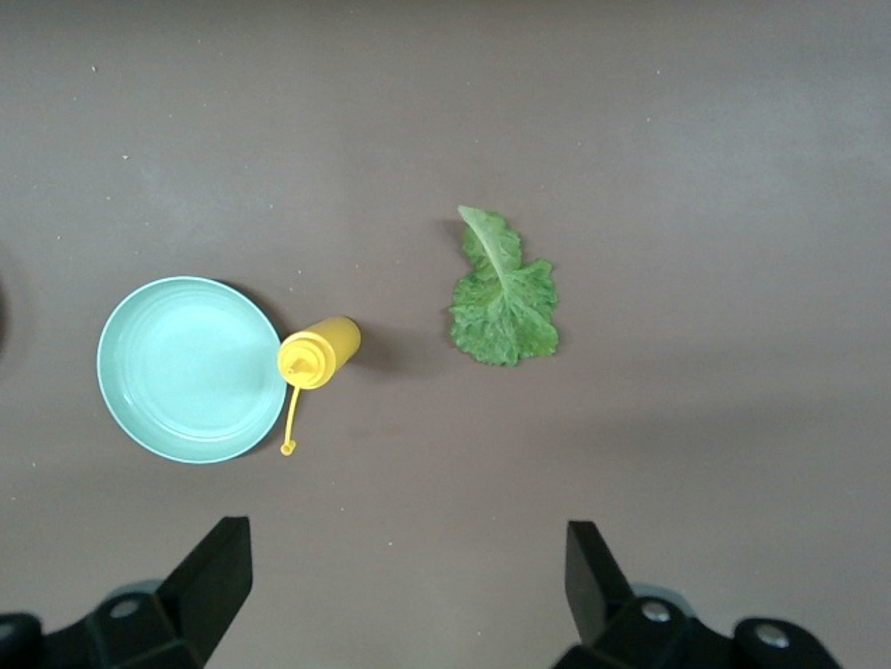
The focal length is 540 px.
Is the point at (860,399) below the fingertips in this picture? No
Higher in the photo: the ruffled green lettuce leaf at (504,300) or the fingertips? The ruffled green lettuce leaf at (504,300)
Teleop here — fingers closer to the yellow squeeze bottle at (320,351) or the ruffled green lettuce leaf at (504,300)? The yellow squeeze bottle
